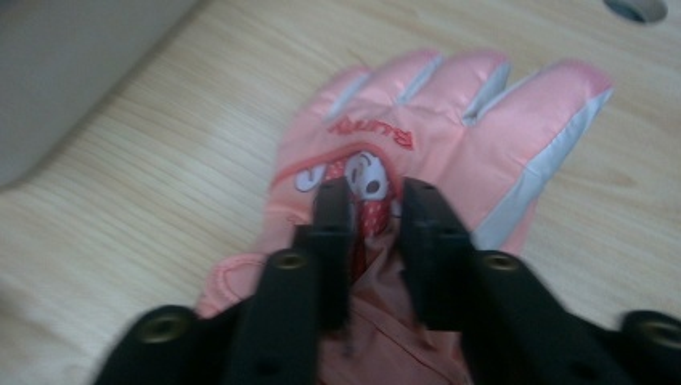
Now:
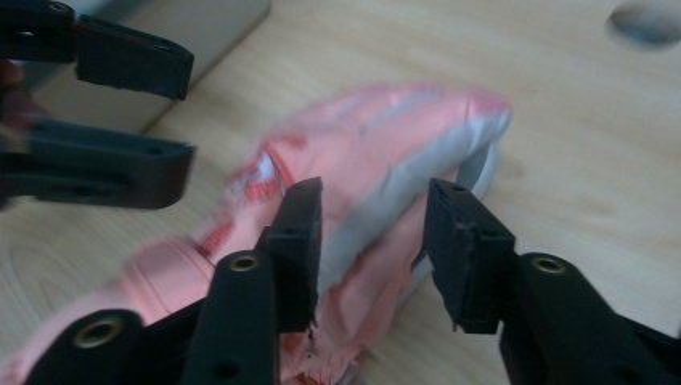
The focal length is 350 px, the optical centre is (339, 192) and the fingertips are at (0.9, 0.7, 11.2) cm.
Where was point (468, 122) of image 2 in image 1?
[586, 107]
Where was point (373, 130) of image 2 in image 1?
[482, 116]
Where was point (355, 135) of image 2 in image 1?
[460, 121]
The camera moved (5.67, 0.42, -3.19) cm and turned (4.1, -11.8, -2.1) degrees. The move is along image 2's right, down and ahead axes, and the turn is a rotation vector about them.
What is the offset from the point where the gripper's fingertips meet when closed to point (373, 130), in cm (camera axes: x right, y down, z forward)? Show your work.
Match in image 1: (482, 116)
Lens distortion: small
With the camera's turn undone = (482, 116) rotated by (-4.1, 11.8, 2.1) degrees = (575, 142)
Parallax in x = 575 - 373 = 202 px
Pixels from centre = 575 - 339 = 236 px
Depth = (focal length * move right - pixels from centre * move ahead) / parallax = (350 * 5.67 - 236 * (-3.19)) / 202 = (1984.5 - (-752.84)) / 202 = 2737.34 / 202 = 13.6 cm
Right of the camera = (x - centre x) * depth / focal length = (373 - 339) * 13.6 / 350 = 1.3 cm
Down from the camera = (y - centre y) * depth / focal length = (130 - 192) * 13.6 / 350 = -2.4 cm
From the fingertips = (right, down, depth) - fingertips = (1.3, -2.4, 13.6) - (0.9, 0.7, 11.2) = (0.4, -3.1, 2.4) cm
Between the fingers? no
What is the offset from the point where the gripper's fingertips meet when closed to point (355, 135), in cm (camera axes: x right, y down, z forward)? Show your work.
Match in image 1: (460, 121)
Lens distortion: small
With the camera's turn undone = (460, 121) rotated by (-4.1, 11.8, 2.1) degrees = (548, 147)
Parallax in x = 548 - 355 = 193 px
Pixels from centre = 548 - 339 = 209 px
Depth = (focal length * move right - pixels from centre * move ahead) / parallax = (350 * 5.67 - 209 * (-3.19)) / 193 = (1984.5 - (-666.71)) / 193 = 2651.21 / 193 = 13.7 cm
Right of the camera = (x - centre x) * depth / focal length = (355 - 339) * 13.7 / 350 = 0.6 cm
Down from the camera = (y - centre y) * depth / focal length = (135 - 192) * 13.7 / 350 = -2.2 cm
From the fingertips = (right, down, depth) - fingertips = (0.6, -2.2, 13.7) - (0.9, 0.7, 11.2) = (-0.3, -2.9, 2.5) cm
Between the fingers? no
